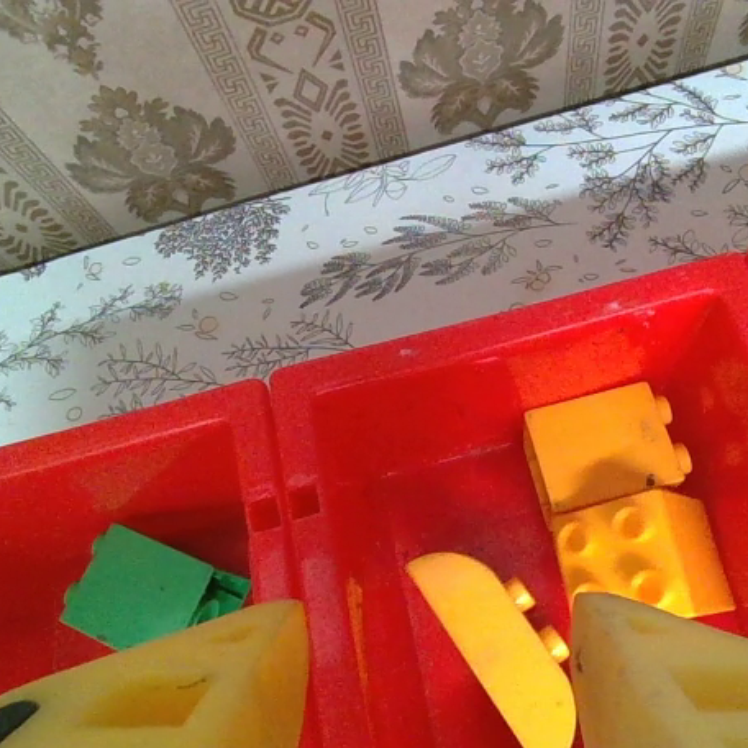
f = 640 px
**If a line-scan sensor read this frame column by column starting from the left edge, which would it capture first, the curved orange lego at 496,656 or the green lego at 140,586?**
The green lego.

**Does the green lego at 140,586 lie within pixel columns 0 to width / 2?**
Yes.

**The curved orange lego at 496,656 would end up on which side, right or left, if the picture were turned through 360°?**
Right.

